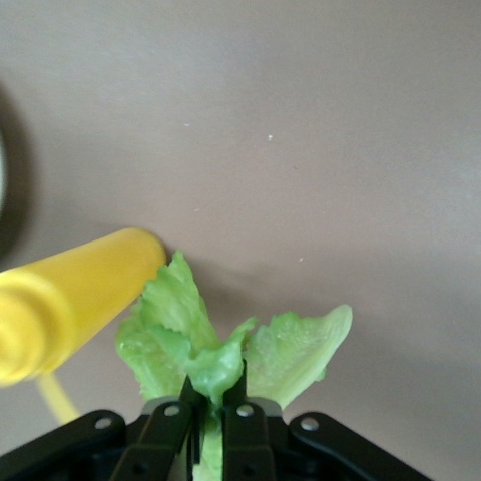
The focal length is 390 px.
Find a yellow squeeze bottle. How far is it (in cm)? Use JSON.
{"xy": [28, 316], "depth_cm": 14.8}
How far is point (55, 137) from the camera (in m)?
0.277
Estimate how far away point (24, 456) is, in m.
0.097
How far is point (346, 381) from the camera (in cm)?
28.9
